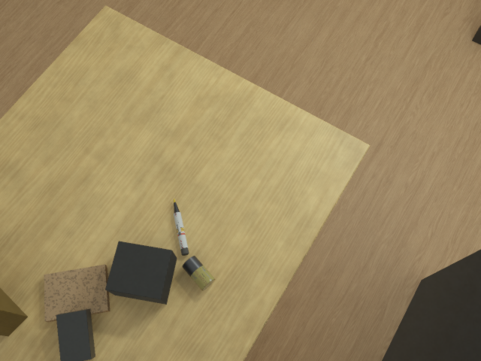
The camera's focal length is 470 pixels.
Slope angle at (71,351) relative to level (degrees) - 12°
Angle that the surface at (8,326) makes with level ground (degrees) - 90°
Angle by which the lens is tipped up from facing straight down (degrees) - 22°
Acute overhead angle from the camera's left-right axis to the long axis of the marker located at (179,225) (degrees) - 76°
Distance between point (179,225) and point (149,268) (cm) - 12.1 cm
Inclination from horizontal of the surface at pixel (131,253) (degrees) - 0°
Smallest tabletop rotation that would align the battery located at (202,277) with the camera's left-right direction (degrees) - 48°
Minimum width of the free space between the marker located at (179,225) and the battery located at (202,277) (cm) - 1.3 cm
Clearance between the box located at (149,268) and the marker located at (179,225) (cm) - 1.1 cm
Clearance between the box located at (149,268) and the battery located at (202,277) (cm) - 1.6 cm
